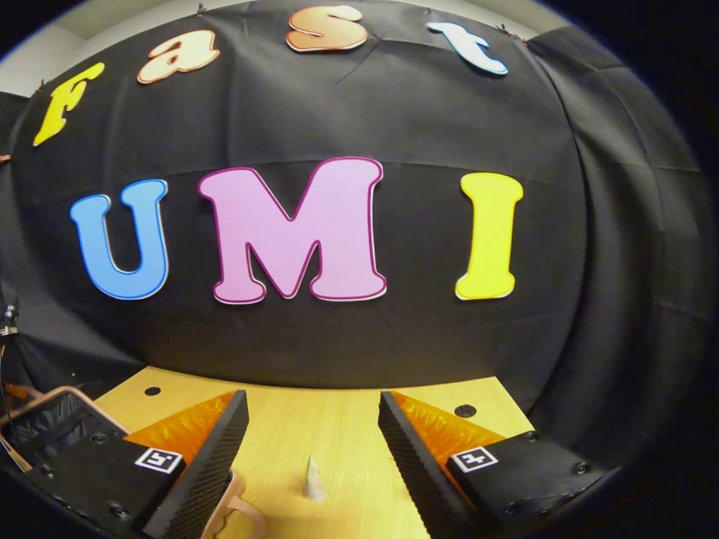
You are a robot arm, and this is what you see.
### Work out how far the surface at <216, 248> is from the camera's viewpoint. I need it in inches. Digits only.
19.5

### what is distance of the surface at <195, 254> to the camera
I need it in inches. Digits only.
19.4

### Can you tell me whether the surface at <216, 323> or the surface at <238, 156> is closer to the camera?
surface at <238, 156>

### How much distance separates the camera from the surface at <126, 114>? I need it in inches. Digits only.
14.3

### From where this photo was taken, how far away is the surface at <375, 222>? I need it in inches. Digits only.
20.2

### Please verify whether the lens is less than 40 in from the surface at <439, 185>.
yes

